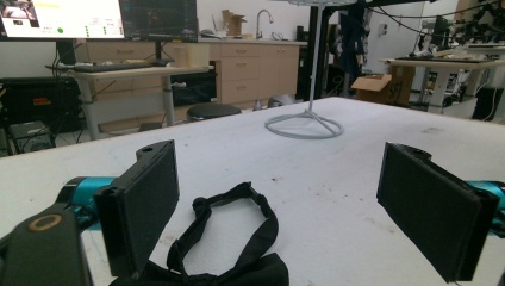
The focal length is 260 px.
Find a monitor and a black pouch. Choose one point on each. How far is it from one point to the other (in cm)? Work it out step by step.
Monitor: at (159, 20), depth ≈ 176.4 cm
Black pouch: at (259, 269), depth ≈ 15.0 cm
Gap across the image ≈ 111.7 cm
Depth gap = 176.4 − 15.0 = 161.4 cm
Straight-line distance = √(gap across the image² + depth gap²) = √(111.7² + 161.4²) = 196.3 cm
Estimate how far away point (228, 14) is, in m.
3.00
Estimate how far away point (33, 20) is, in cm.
126.4
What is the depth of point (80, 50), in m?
2.12
